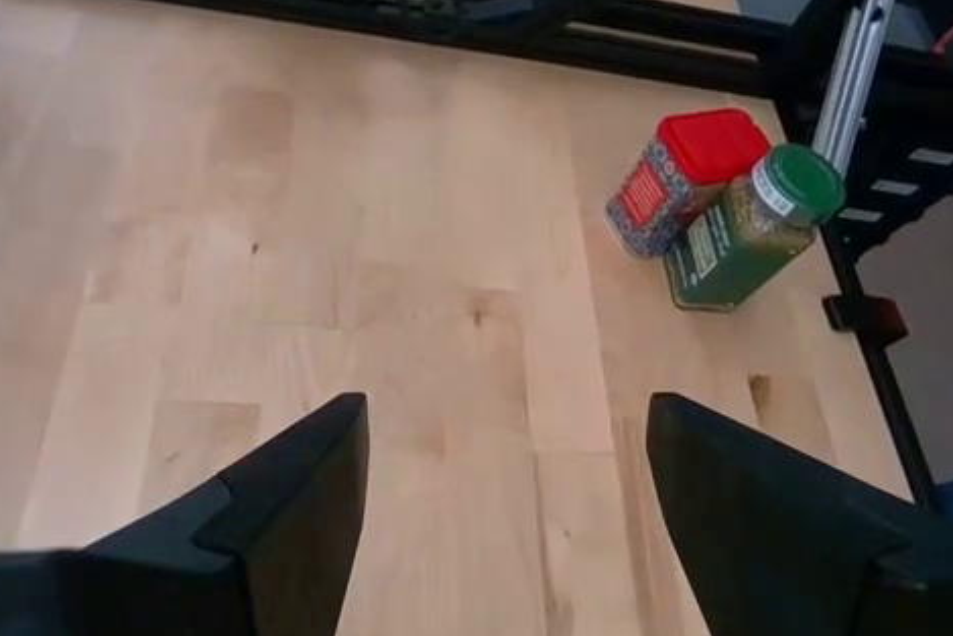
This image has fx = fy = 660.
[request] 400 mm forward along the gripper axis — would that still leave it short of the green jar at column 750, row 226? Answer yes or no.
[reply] no
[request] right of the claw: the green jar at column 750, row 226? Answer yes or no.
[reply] yes
